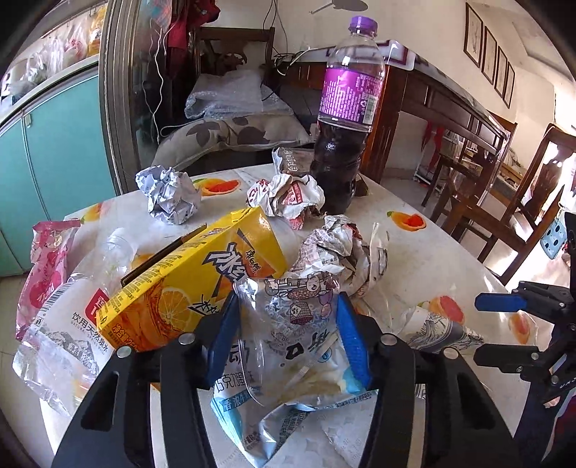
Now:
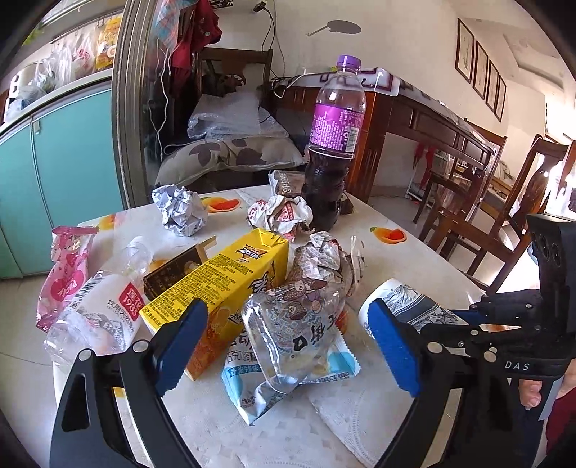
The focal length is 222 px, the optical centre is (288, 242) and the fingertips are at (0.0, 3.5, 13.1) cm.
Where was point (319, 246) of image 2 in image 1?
[329, 227]
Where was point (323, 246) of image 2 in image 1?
[333, 228]
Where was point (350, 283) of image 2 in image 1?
[364, 279]
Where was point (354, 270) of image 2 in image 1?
[371, 264]
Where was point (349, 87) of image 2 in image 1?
[365, 50]
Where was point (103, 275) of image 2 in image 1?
[74, 280]
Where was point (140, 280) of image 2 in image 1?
[116, 283]
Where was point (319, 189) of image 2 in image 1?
[331, 167]
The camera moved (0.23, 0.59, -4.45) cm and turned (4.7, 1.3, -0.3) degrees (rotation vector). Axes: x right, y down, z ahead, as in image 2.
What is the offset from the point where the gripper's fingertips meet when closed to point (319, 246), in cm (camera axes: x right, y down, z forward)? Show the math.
Match in image 1: (329, 227)
Lens distortion: small
Without the rotation = (329, 227) rotated by (-4.7, -1.3, 0.3) degrees = (324, 245)
Shift in x = 324 - 319 = 5 px, too small to triangulate
Depth ~ 19.8 cm
Right of the camera = (x - centre x) * depth / focal length = (319 - 288) * 19.8 / 222 = 2.8 cm
Down from the camera = (y - centre y) * depth / focal length = (246 - 242) * 19.8 / 222 = 0.4 cm
From the fingertips = (right, down, depth) - fingertips = (2.8, 0.4, 19.8) - (0.0, 3.5, 13.1) = (2.8, -3.1, 6.7) cm
Is that point where the fingertips would close? no
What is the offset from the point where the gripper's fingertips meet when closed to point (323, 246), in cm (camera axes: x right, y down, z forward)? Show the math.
Match in image 1: (333, 228)
Lens distortion: small
Without the rotation = (333, 228) rotated by (-4.7, -1.3, 0.3) degrees = (328, 246)
Shift in x = 328 - 323 = 5 px, too small to triangulate
Depth ~ 19.7 cm
Right of the camera = (x - centre x) * depth / focal length = (323 - 288) * 19.7 / 222 = 3.1 cm
Down from the camera = (y - centre y) * depth / focal length = (246 - 242) * 19.7 / 222 = 0.4 cm
From the fingertips = (right, down, depth) - fingertips = (3.1, 0.4, 19.7) - (0.0, 3.5, 13.1) = (3.1, -3.1, 6.6) cm
Is that point where the fingertips would close? no
